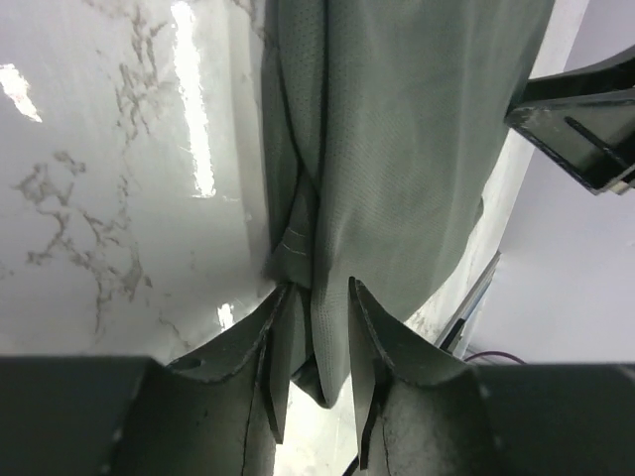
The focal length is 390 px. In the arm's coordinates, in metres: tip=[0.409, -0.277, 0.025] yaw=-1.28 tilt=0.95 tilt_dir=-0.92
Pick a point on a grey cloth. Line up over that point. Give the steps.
Grey cloth: pixel (389, 94)
Going straight down, the gripper lands at: (318, 288)
Offset right in the picture ≈ 0.040 m
Offset up in the picture ≈ 0.064 m
Picture right, in the arm's axes = (cos(yaw), sin(yaw)) = (cos(-1.28), sin(-1.28)) = (0.287, -0.958)
Picture up, in the arm's axes = (-sin(yaw), cos(yaw)) = (0.958, 0.287)
Move = offset right · picture right + offset up · picture up = 0.040 · (0.287, -0.958) + 0.064 · (0.958, 0.287) = (0.073, -0.020) m
Target = tip + move = (0.409, -0.277) + (0.073, -0.020) = (0.482, -0.297) m
Length of the move = √(0.073² + (-0.020)²) = 0.076 m
Lined up before moving (within 0.02 m)? 0.076 ≥ 0.02, so no
